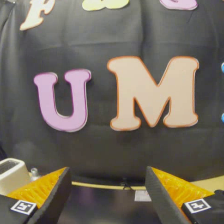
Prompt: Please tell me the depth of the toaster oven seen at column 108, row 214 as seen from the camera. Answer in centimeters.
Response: 37.0 cm

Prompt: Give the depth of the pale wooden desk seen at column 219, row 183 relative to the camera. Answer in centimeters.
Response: 51.4 cm

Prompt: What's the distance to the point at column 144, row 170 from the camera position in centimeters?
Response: 62.3 cm

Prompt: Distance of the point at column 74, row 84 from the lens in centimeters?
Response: 61.0 cm

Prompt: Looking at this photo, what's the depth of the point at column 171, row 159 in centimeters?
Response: 59.3 cm

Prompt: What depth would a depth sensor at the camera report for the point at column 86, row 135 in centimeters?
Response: 64.3 cm

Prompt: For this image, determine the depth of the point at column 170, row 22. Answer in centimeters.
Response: 50.0 cm

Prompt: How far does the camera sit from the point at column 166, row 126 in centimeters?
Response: 57.4 cm

